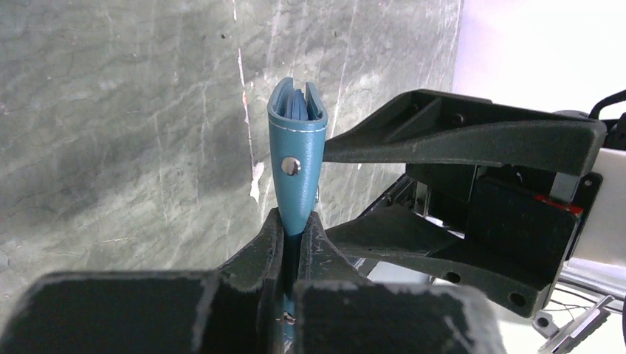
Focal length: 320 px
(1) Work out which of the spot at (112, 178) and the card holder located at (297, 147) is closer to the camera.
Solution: the card holder located at (297, 147)
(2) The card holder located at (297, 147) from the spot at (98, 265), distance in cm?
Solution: 13.7 centimeters
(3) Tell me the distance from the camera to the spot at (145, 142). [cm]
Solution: 17.2 centimeters
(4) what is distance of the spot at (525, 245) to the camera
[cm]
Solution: 16.7 centimeters
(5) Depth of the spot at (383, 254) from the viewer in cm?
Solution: 18.1 centimeters
